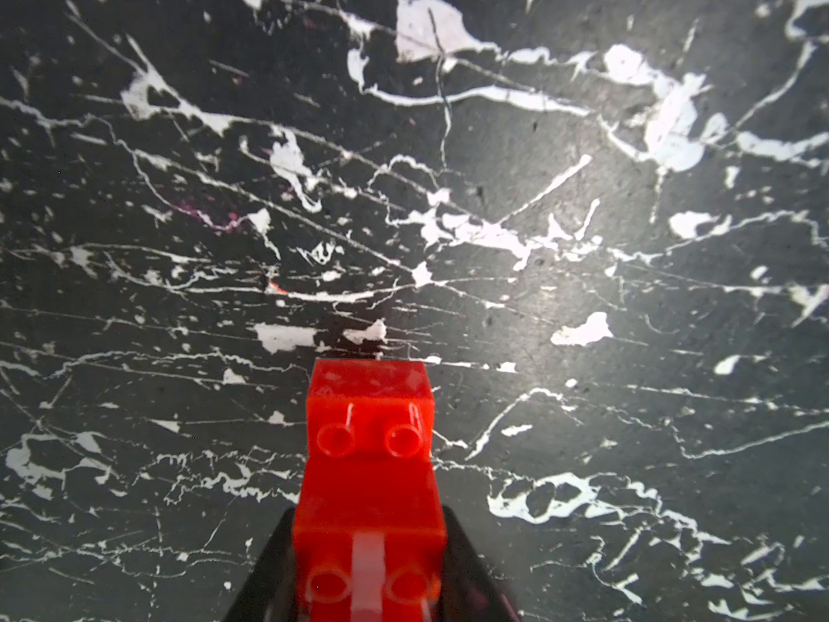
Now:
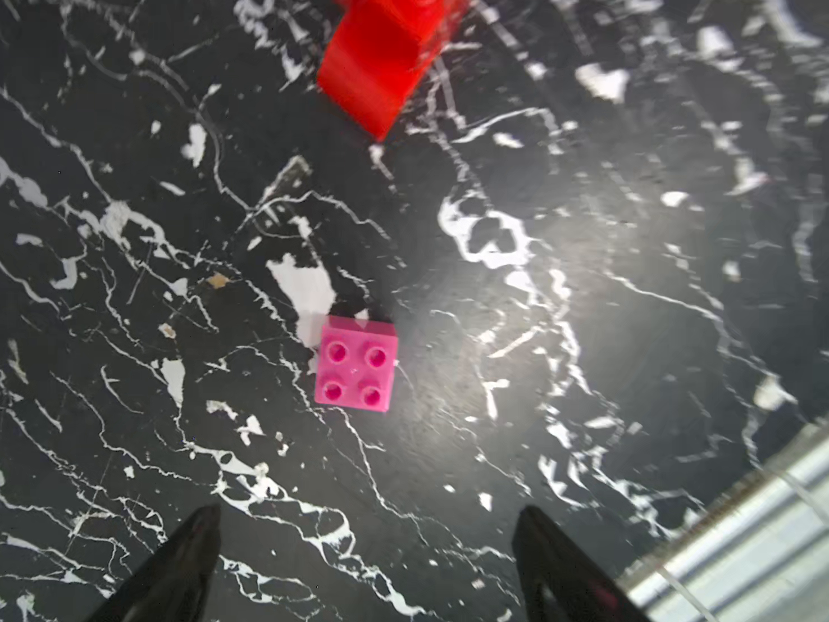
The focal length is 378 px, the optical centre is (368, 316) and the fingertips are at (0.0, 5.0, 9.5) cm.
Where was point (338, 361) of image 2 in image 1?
out of view
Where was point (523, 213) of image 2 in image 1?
[570, 466]
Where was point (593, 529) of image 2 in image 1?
out of view
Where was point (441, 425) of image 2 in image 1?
out of view
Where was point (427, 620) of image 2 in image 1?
out of view
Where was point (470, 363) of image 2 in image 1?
[590, 582]
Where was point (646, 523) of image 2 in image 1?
out of view
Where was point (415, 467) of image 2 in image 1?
out of view
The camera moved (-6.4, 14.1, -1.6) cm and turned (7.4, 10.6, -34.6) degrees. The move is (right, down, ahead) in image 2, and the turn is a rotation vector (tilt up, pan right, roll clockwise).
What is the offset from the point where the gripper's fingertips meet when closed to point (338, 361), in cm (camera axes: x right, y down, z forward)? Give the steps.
Same point in image 1: out of view, so can't triangulate
Depth ≈ 15.2 cm
Right of the camera = (x - centre x) × depth / focal length = (338 - 368) × 15.2 / 378 = -1.2 cm
Down from the camera = (y - centre y) × depth / focal length = (361 - 316) × 15.2 / 378 = 1.8 cm
Offset = (right, down, depth) - fingertips = (-1.2, 1.8, 15.2) - (0.0, 5.0, 9.5) = (-1.2, -3.2, 5.7) cm
Between the fingers? no
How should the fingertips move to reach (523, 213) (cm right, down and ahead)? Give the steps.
Same point in image 1: (570, 466)
Lens distortion: small
Without the rotation = (570, 466) rotated by (-7.4, -10.6, 34.6) degrees = (369, 585)
Disparity in y = 585 - 213 = 372 px
Pixels from centre = 585 - 316 = 269 px
Depth = (focal length × move down - pixels from centre × move ahead) / disparity = (378 × 14.1 - 269 × (-1.6)) / 372 = (5329.8 - (-430.4)) / 372 = 5760.2 / 372 = 15.5 cm
Right of the camera ≈ 6.4 cm
Down from the camera ≈ -3.9 cm
Offset = (right, down, depth) - fingertips = (6.4, -3.9, 15.5) - (0.0, 5.0, 9.5) = (6.4, -8.9, 6.0) cm
Between the fingers? no
